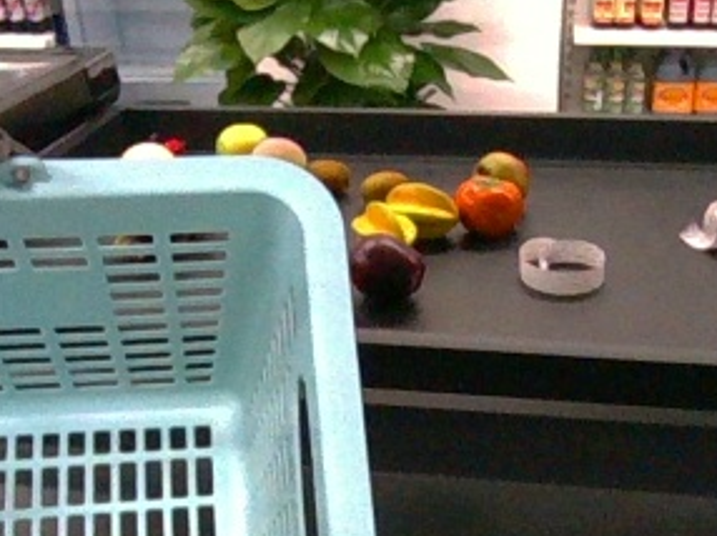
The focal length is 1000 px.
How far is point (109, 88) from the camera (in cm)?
159.3
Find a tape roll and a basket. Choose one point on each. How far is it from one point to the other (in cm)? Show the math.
Tape roll: at (555, 266), depth ~ 116.3 cm
Basket: at (99, 359), depth ~ 51.4 cm
Difference in the image plane ~ 34.4 cm
Depth difference = 116.3 - 51.4 = 64.9 cm
Distance = sqrt(difference in the image plane**2 + depth difference**2) = sqrt(34.4**2 + 64.9**2) = 73.5 cm
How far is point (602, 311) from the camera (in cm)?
108.5
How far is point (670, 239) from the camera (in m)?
1.234
